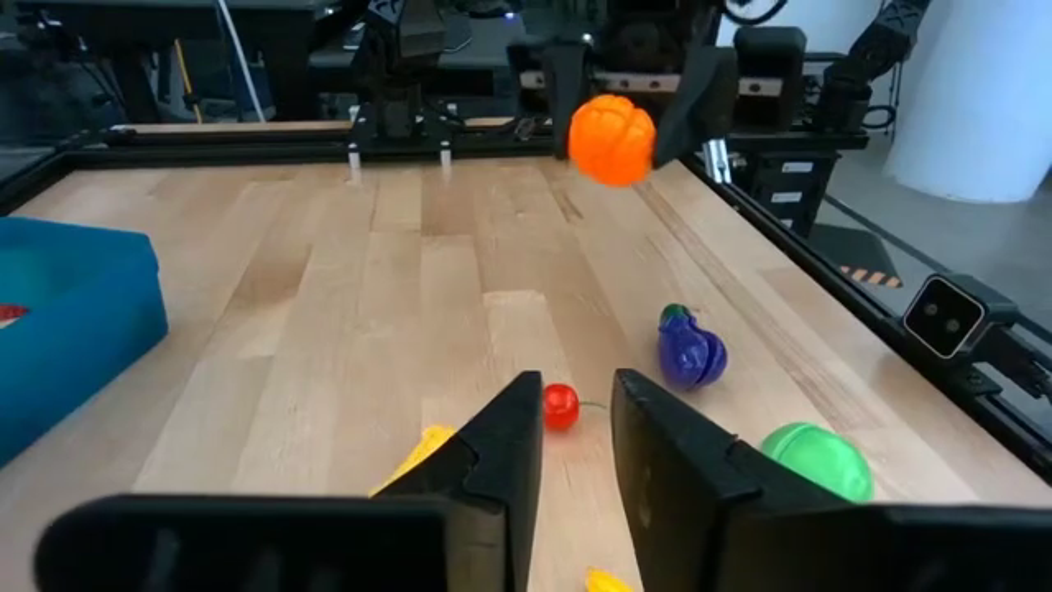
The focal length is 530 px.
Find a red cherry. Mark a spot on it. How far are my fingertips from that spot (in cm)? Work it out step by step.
Where the fingertips would meet: pixel (580, 394), depth ≈ 11.0 cm
Red cherry: pixel (561, 395), depth ≈ 29.3 cm
Forward = object depth - fingertip depth = 29.3 - 11.0 = 18.3 cm
Right of the fingertips ≈ 0.7 cm
Down from the fingertips ≈ 3.3 cm
Total distance = sqrt(forward^2 + right^2 + down^2) = sqrt(18.3^2 + 0.7^2 + 3.3^2) = 18.6 cm
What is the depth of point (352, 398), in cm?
31.6
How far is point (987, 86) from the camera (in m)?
2.604
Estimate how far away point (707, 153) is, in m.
0.641
